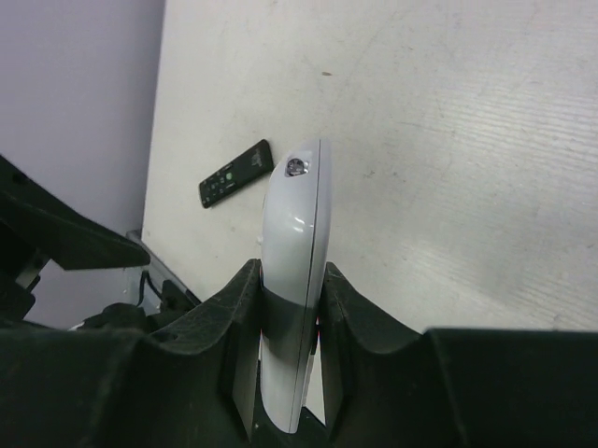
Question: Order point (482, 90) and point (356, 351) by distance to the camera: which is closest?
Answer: point (356, 351)

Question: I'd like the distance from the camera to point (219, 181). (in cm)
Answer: 48.3

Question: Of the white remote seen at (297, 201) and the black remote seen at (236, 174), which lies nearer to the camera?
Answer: white remote

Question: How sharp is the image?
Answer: The image is rather soft and slightly blurry.

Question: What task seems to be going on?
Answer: The gripper seems to be picking up or moving a long white object over a pale surface.

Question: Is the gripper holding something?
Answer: Yes, the gripper is holding a white object.

